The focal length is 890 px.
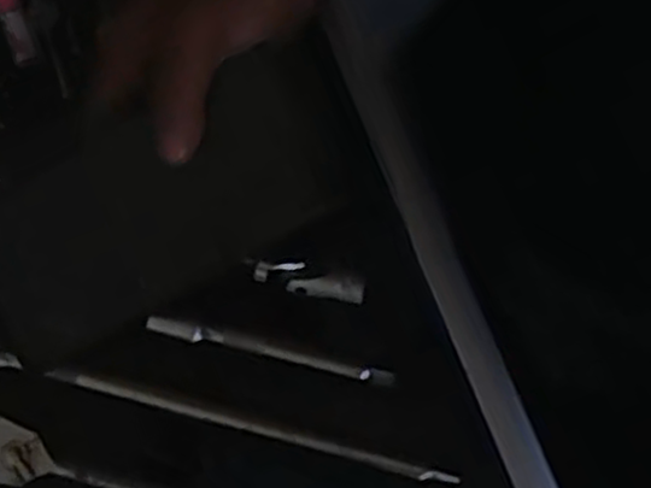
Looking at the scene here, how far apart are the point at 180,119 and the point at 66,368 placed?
135mm

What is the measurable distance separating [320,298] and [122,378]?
0.339ft

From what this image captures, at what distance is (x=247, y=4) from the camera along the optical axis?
373 millimetres

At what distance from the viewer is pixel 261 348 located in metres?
0.435

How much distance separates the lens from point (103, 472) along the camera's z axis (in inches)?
16.36

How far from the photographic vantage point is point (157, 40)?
1.219ft

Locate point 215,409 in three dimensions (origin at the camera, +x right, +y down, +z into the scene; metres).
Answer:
(-0.053, 0.079, 0.428)

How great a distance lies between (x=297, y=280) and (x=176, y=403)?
0.273ft

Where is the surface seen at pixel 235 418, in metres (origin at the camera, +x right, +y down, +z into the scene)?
(-0.043, 0.084, 0.428)

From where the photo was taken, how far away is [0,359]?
42.0 cm

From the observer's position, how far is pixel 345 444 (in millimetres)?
431

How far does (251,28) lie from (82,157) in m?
0.098

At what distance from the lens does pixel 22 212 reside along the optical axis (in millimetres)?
397

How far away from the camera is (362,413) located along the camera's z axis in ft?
1.422

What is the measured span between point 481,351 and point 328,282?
78mm

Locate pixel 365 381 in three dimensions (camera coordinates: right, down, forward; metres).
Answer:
(0.019, 0.066, 0.435)

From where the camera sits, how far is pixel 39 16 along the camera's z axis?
444mm

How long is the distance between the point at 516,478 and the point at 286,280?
13.7 centimetres
